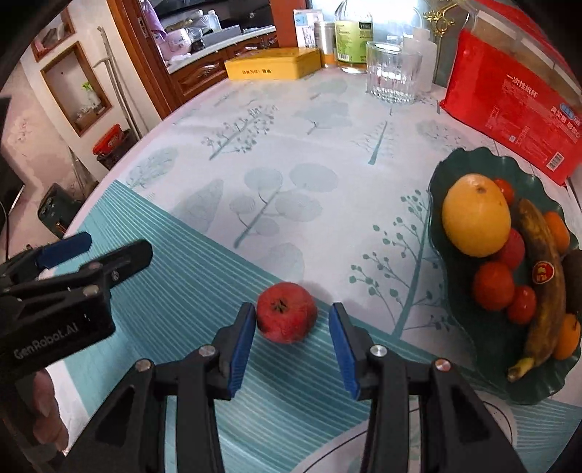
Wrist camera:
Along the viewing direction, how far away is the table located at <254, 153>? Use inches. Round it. 8 inches
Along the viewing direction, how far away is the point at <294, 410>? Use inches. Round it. 4 inches
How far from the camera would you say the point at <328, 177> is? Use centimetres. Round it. 18 centimetres
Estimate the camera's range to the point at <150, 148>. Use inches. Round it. 11 inches
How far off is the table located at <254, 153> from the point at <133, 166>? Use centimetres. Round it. 21 centimetres
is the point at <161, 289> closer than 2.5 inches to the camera no
